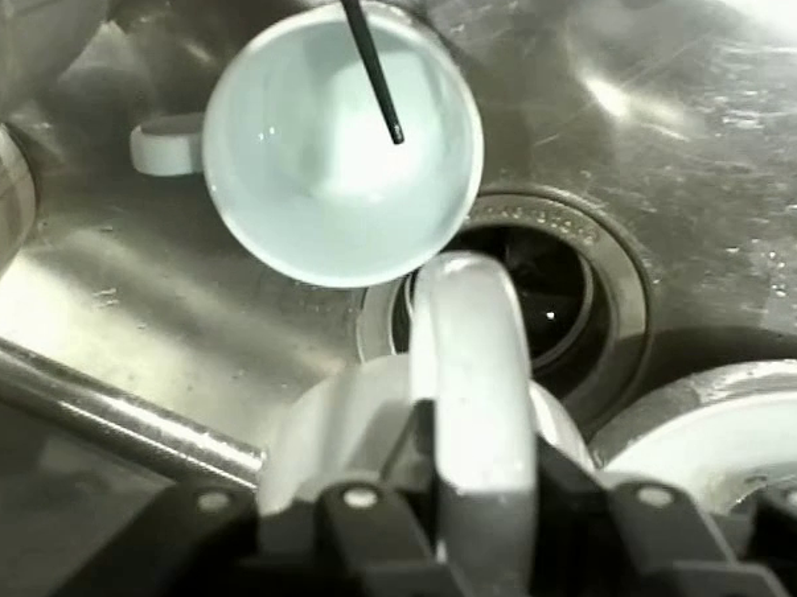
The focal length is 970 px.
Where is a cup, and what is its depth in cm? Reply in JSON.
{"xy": [342, 205], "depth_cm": 35.6}
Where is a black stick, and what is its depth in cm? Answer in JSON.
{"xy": [372, 66], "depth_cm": 28.3}
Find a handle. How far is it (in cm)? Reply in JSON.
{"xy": [167, 152], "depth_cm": 31.8}
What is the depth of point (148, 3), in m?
0.36
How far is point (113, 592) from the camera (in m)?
0.10
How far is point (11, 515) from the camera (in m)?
0.39
